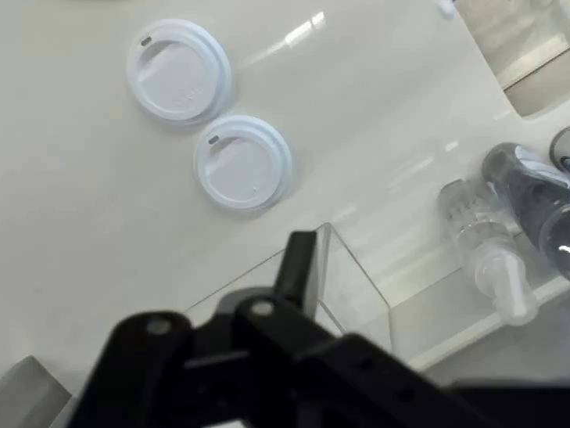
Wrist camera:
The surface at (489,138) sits 510 mm from the camera.
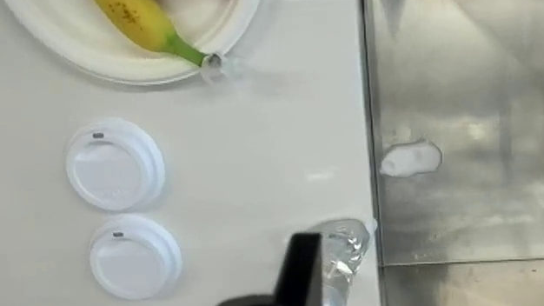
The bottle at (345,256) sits 612 mm from the camera.
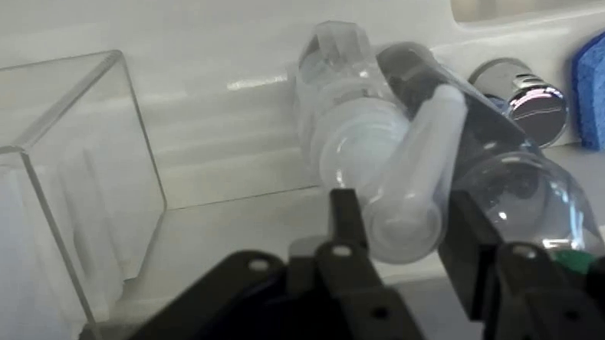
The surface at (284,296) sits 120 mm from the camera.
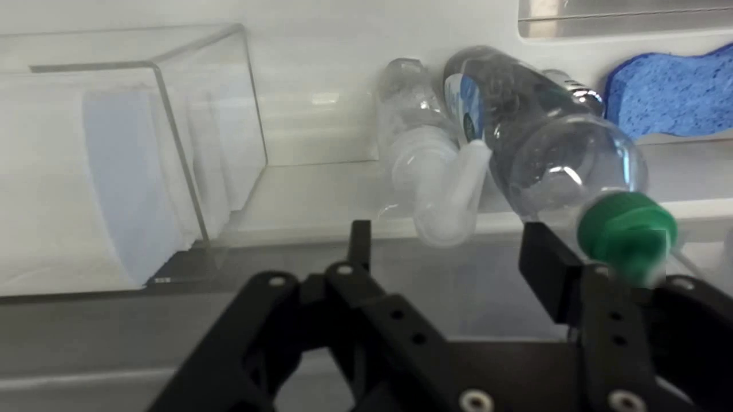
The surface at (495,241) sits 292 mm from the camera.
